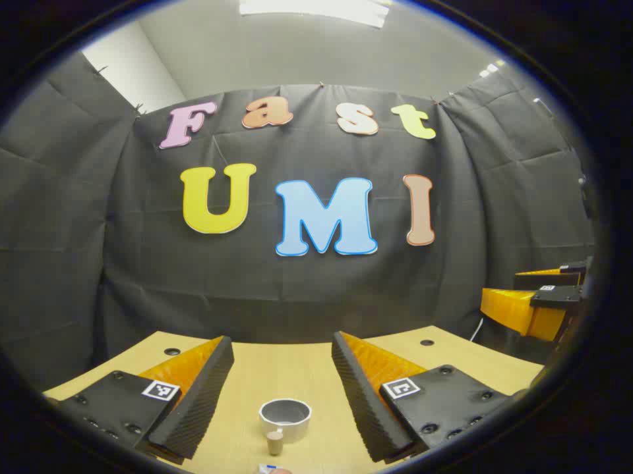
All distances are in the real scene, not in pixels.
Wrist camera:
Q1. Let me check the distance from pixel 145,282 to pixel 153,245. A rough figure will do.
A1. 178 millimeters

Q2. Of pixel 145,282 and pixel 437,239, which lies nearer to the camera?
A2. pixel 145,282

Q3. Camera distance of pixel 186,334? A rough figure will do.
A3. 622 millimeters

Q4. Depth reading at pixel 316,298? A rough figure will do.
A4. 706 millimeters

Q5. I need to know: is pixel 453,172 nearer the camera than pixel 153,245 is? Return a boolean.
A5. false

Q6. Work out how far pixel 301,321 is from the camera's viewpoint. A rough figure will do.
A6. 693 millimeters

